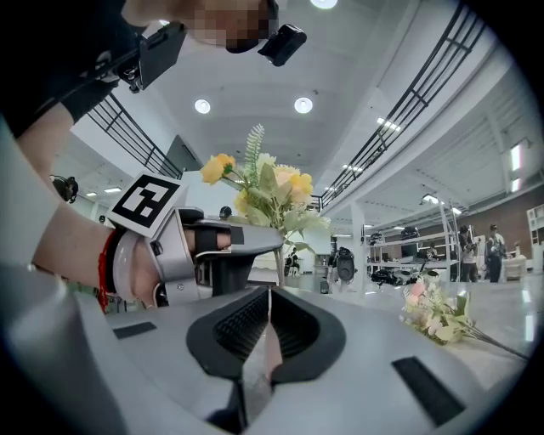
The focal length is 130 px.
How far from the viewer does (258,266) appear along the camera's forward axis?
311.7 cm

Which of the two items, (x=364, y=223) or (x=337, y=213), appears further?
(x=337, y=213)

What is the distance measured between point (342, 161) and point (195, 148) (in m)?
5.93

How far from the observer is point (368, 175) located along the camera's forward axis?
214.8 cm

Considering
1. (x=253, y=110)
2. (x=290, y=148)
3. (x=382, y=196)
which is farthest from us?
(x=290, y=148)

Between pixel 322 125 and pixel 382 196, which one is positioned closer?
pixel 382 196

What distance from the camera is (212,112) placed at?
3.46 meters

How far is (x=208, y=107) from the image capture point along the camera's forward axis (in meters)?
2.62

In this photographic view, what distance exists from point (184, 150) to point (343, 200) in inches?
250.40

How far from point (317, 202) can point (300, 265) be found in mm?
2644

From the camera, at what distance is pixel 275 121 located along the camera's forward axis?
3.89m

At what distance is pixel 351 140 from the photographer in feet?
12.25

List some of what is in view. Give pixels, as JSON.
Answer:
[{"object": "flowers", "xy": [260, 189]}]

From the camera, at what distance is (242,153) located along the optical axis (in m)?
5.30

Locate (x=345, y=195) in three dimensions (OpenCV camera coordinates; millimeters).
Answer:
(1912, -631, 3083)

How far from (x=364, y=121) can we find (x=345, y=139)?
34.56 inches

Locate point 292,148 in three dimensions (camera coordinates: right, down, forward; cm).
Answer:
(84.3, -295.9, 488.4)

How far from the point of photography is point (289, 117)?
3.69 m
